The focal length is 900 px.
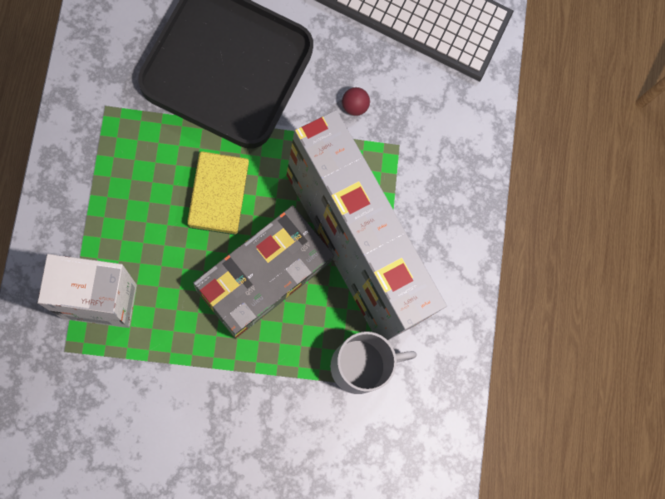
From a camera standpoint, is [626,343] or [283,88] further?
[626,343]

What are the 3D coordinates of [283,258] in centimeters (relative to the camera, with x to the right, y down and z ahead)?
(-6.8, 1.2, 125.4)

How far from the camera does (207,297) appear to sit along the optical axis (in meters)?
1.233

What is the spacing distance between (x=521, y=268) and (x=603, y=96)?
0.537 meters

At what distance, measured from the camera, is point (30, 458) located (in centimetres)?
123.1

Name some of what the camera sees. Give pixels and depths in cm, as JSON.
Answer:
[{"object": "mug", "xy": [366, 363], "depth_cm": 129.7}, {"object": "ball", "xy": [356, 101], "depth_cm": 133.6}, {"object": "box", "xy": [87, 290], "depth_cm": 111.8}]

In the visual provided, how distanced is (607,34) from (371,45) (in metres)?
1.314

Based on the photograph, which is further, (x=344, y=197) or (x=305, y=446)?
(x=305, y=446)

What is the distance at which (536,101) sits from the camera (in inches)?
95.32

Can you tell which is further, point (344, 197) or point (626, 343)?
point (626, 343)

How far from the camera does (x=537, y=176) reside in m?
2.379

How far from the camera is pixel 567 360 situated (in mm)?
2289

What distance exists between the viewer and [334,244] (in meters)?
1.257

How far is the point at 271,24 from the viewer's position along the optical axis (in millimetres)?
1385

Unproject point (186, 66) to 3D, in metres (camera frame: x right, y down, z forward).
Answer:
(-0.219, -0.276, 1.358)

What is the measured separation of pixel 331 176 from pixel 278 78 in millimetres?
299

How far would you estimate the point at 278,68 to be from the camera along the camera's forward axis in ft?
4.502

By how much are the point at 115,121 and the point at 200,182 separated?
164mm
